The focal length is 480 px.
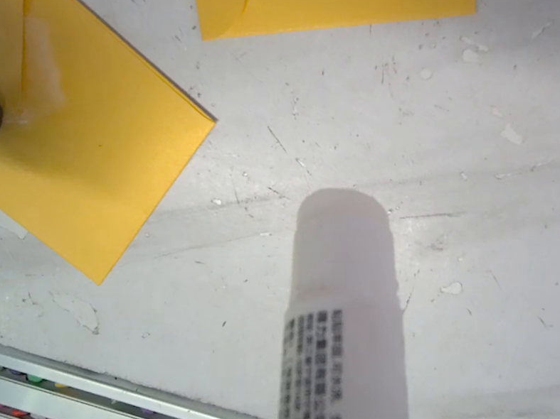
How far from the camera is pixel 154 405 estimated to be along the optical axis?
0.296m

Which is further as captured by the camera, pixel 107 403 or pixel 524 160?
pixel 107 403

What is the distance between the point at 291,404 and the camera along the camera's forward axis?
0.086 meters

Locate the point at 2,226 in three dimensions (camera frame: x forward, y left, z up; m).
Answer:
(0.265, 0.139, -0.008)

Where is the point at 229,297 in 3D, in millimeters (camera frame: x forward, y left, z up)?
(251, 24, -42)

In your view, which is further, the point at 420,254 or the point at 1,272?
the point at 1,272

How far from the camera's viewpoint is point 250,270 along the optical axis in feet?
0.794

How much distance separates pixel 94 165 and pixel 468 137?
17.1 cm

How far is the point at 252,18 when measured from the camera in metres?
0.195

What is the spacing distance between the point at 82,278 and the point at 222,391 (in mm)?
94

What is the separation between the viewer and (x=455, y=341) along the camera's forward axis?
0.232 meters

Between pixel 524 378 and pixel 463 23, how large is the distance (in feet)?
0.545

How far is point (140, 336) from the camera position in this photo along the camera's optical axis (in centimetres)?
27.4

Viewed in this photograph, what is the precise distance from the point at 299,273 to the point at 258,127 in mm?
123

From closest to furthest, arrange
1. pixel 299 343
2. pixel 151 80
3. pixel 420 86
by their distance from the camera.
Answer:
pixel 299 343 < pixel 420 86 < pixel 151 80

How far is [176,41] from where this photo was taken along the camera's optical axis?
8.15 inches

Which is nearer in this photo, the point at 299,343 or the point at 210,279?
the point at 299,343

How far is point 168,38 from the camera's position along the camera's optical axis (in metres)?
0.207

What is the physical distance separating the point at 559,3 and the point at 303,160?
4.60 inches

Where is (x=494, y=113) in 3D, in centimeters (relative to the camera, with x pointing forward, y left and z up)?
(18.7, -8.9, 3.7)

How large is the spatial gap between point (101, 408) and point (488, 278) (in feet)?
0.779

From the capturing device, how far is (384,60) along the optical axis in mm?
190

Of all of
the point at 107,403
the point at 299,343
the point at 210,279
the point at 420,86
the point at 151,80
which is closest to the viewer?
the point at 299,343
